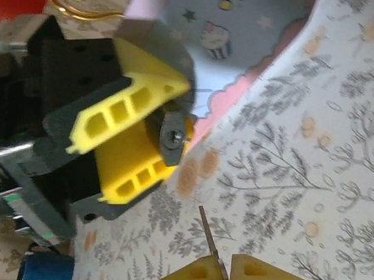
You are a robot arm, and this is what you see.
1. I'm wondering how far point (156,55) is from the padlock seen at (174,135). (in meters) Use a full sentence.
The distance from the padlock seen at (174,135) to point (156,55) is 0.045 meters.
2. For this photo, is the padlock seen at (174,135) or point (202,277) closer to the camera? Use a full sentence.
For the padlock seen at (174,135) versus point (202,277), closer to the camera is point (202,277).
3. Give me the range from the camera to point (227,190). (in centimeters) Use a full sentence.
Point (227,190) has a depth from the camera of 27.5 centimeters.
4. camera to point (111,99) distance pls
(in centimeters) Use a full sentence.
Point (111,99) sits 14.1 centimeters from the camera.
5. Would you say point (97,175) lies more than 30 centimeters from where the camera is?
No
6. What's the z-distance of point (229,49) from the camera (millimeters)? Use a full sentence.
The range from the camera to point (229,49) is 172 millimeters.
